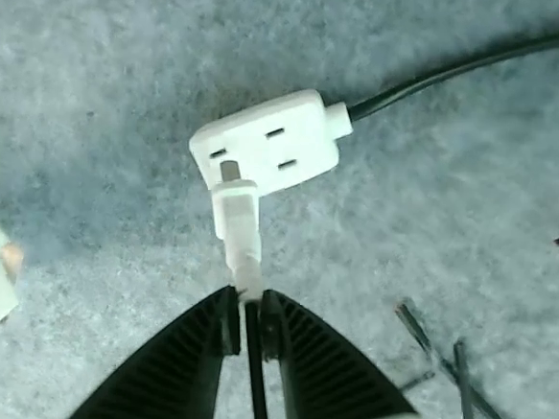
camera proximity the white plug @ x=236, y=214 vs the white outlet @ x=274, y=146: the white plug
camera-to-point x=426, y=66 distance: 155 mm
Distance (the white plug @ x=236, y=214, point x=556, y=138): 123 mm
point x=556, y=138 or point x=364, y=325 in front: point x=556, y=138
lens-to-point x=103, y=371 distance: 234 mm
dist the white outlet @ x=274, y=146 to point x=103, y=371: 164 mm
